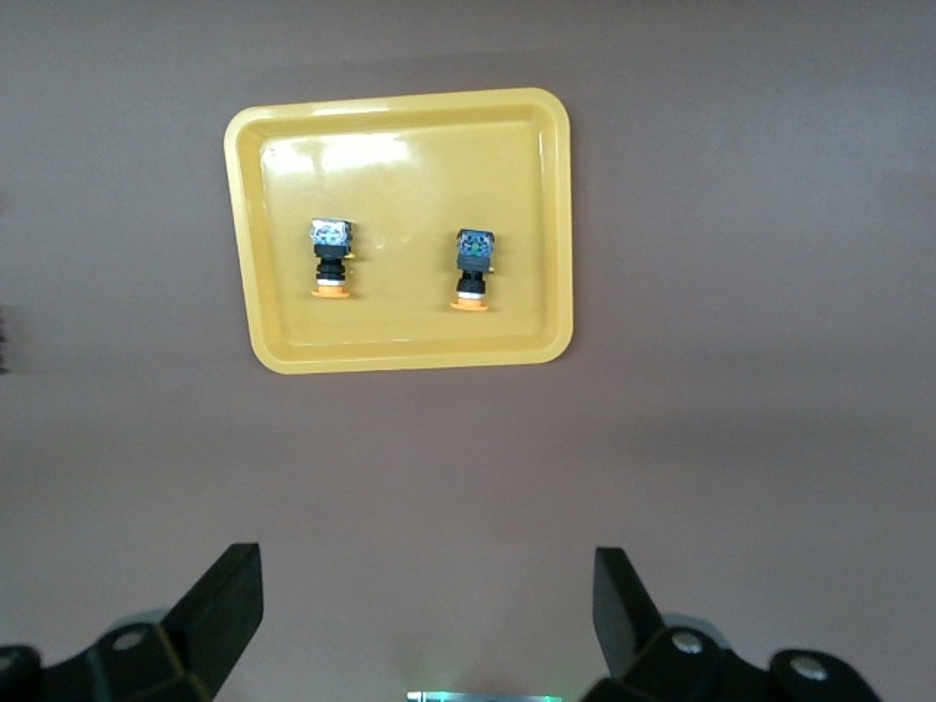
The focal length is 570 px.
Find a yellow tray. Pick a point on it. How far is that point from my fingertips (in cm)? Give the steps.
Where the fingertips would meet: at (434, 559), depth ≈ 16.4 cm
Yellow tray: at (414, 168), depth ≈ 57.3 cm
Ahead = object depth - fingertip depth = 57.3 - 16.4 = 40.9 cm
Right of the fingertips ≈ -4.7 cm
Down from the fingertips ≈ -24.7 cm
Total distance = √(ahead² + right² + down²) = √(40.9² + (-4.7)² + (-24.7)²) = 48.0 cm
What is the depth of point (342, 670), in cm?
70.9
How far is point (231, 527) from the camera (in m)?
0.67
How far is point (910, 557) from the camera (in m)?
0.64
